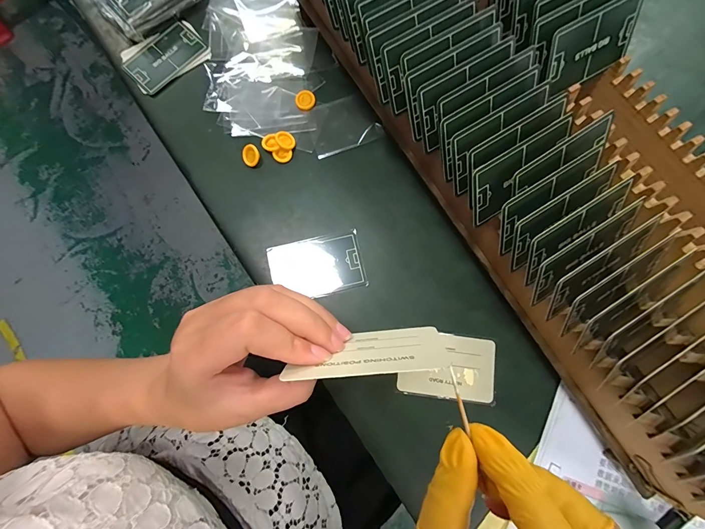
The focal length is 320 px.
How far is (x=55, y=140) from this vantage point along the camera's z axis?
1.19 meters

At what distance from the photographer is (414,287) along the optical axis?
0.31 m

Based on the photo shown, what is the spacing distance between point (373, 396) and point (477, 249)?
0.16 meters

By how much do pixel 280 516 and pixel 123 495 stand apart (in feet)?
0.58

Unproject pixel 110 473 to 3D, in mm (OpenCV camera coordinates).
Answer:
(-153, 133, 205)

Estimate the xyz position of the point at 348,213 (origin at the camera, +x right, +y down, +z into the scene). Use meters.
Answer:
(-0.004, -0.051, 0.319)

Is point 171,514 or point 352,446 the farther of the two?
point 352,446

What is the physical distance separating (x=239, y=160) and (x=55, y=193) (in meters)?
1.23

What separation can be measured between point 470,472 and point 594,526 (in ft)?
0.15

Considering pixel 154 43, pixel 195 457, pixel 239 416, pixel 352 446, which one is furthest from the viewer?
pixel 352 446

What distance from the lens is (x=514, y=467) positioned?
13.4 centimetres

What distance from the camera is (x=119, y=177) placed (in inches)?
45.49

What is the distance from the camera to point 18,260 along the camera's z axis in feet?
3.62

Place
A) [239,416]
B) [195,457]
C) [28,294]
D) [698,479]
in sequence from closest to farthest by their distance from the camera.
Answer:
[239,416]
[698,479]
[195,457]
[28,294]

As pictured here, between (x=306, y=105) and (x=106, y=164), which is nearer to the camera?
(x=306, y=105)

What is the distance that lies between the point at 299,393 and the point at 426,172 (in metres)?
0.22

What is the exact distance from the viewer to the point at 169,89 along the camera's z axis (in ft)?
1.15

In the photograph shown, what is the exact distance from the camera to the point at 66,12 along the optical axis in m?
1.36

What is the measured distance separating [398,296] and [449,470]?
0.569 ft

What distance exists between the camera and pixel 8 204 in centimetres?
114.2

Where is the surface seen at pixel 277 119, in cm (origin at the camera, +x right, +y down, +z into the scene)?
(-7.9, -15.2, 34.0)

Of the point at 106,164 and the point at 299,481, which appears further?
the point at 106,164

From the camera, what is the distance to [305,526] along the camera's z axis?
33.0cm
